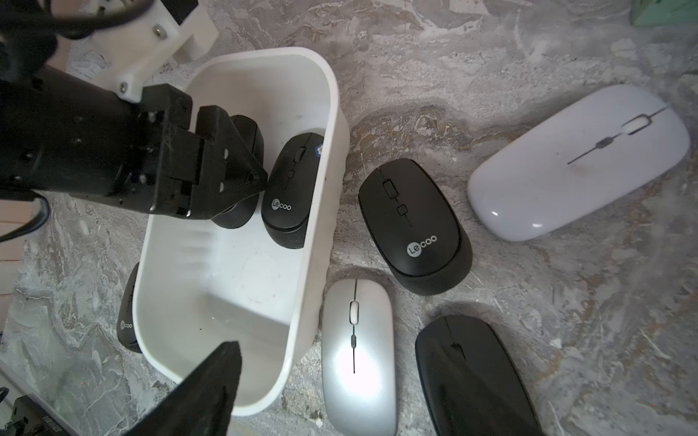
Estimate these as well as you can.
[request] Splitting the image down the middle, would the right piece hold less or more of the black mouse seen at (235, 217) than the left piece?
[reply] Less
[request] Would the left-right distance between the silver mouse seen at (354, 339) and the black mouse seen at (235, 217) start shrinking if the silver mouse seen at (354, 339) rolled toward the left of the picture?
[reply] Yes
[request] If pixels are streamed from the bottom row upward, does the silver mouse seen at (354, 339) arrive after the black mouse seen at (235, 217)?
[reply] No
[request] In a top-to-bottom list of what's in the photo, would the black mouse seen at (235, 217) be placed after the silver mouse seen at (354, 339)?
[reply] No
